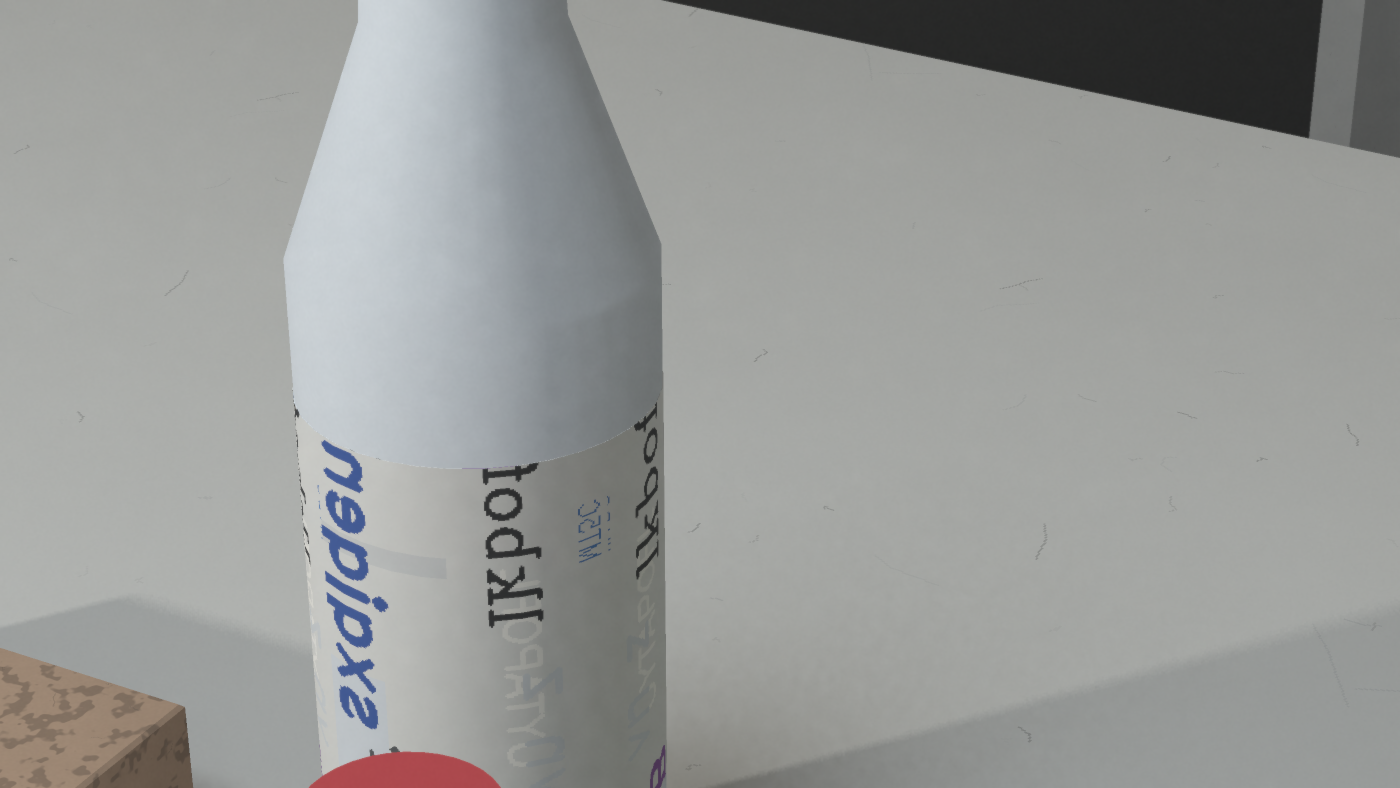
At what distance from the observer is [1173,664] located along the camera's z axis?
604mm

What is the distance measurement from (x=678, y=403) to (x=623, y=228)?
0.27m

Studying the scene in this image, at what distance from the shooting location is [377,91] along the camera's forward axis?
430 mm

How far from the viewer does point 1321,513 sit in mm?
660

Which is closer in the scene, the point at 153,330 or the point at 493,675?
the point at 493,675

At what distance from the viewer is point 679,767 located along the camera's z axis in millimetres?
570

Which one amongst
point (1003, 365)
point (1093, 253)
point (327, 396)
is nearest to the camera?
point (327, 396)

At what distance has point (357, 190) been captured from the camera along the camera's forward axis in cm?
43.3

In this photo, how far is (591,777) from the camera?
47.4cm

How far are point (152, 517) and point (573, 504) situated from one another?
0.24 metres

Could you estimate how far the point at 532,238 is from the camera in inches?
16.96

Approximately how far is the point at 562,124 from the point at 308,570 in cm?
9.2

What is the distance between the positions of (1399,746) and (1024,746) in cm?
7.5

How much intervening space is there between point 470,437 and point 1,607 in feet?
0.73

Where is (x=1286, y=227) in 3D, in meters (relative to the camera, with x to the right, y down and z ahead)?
(0.164, -0.047, 0.804)

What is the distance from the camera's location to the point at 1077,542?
0.65 meters

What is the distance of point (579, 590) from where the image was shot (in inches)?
17.98

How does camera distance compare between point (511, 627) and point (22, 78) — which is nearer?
point (511, 627)

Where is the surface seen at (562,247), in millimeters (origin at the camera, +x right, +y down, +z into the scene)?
(-21, -22, 433)

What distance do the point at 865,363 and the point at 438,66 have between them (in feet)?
1.04

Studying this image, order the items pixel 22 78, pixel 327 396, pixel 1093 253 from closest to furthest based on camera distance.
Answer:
pixel 327 396, pixel 1093 253, pixel 22 78

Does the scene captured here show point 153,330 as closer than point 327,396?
No

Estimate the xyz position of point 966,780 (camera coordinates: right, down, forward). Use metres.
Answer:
(0.053, 0.076, 0.566)
